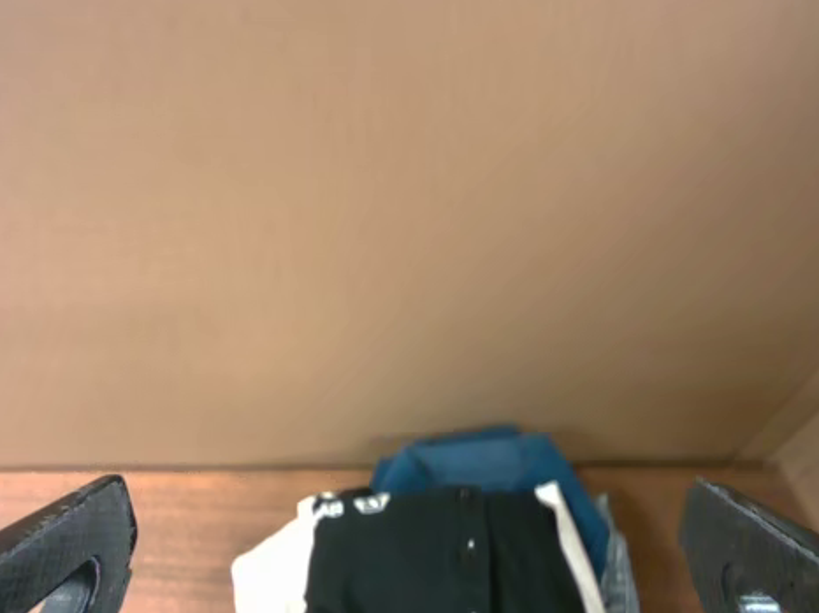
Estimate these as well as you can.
The up/down move of the end effector in its own frame that lines it up with the black fabric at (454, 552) is 21.2 centimetres down.
Laterally, the black fabric lies away from the gripper tips by 2.0 centimetres right.
The fingertips would draw level with the black fabric after a forward move of 17.7 centimetres.
